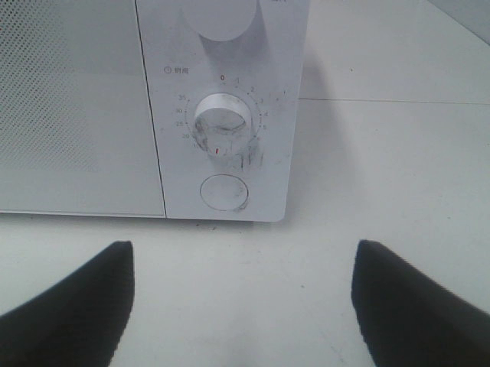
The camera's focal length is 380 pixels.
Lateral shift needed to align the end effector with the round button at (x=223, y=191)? The sideways correction needed to align the end effector with the round button at (x=223, y=191) is 1.2 centimeters to the left.
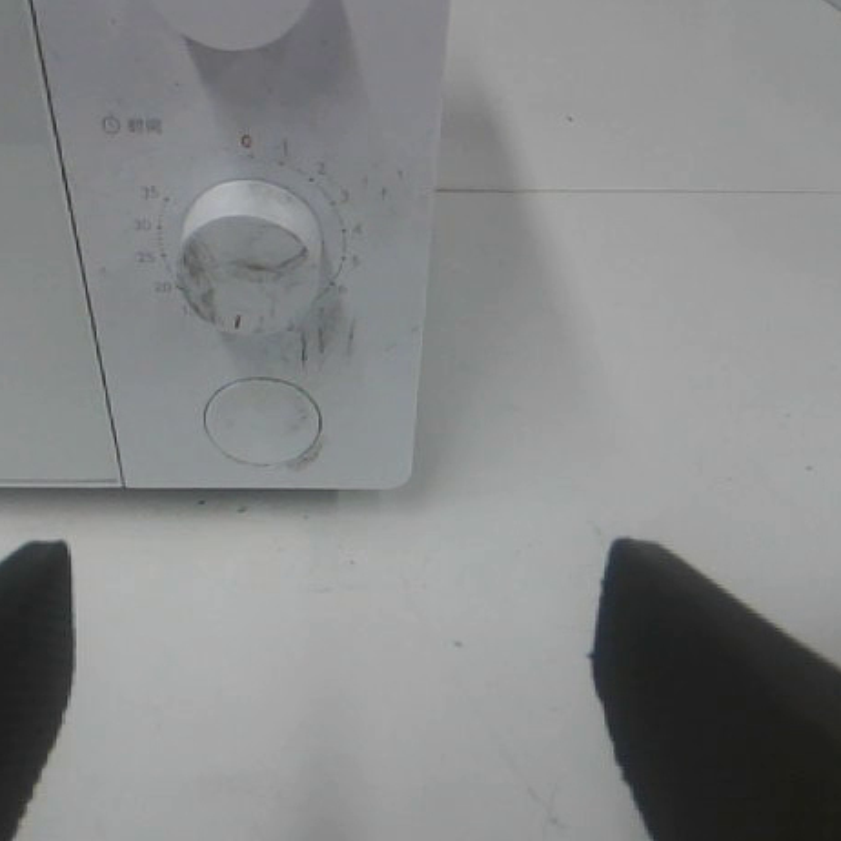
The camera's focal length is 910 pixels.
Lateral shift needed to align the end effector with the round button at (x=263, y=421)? The sideways correction needed to align the end effector with the round button at (x=263, y=421) is 2.0 centimeters to the left.
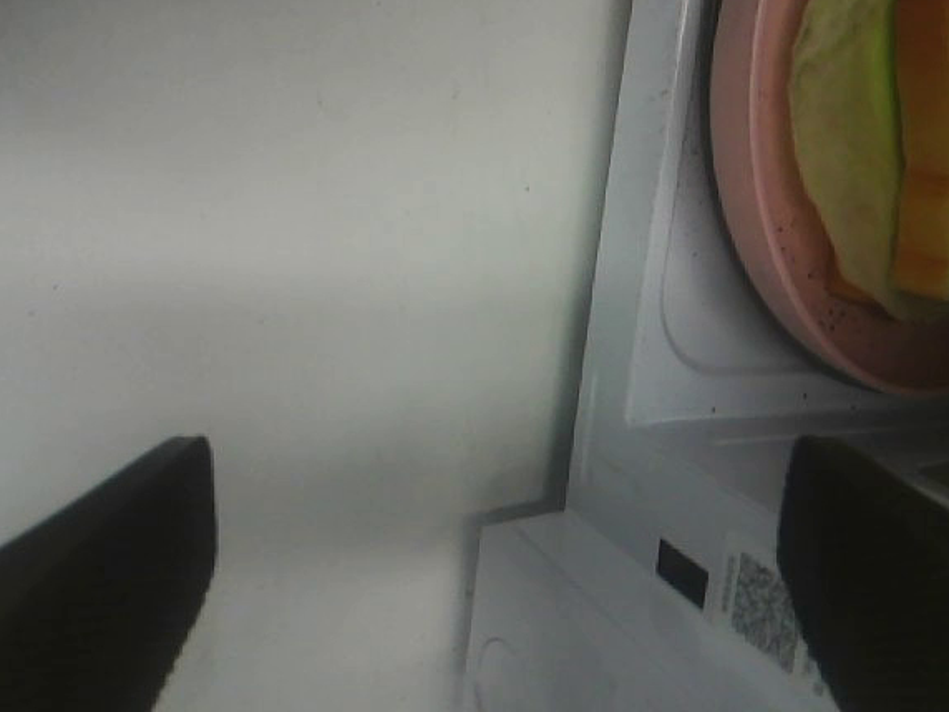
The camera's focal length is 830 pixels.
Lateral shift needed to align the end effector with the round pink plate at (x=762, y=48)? The sideways correction needed to align the end effector with the round pink plate at (x=762, y=48) is 8.1 centimeters to the right.
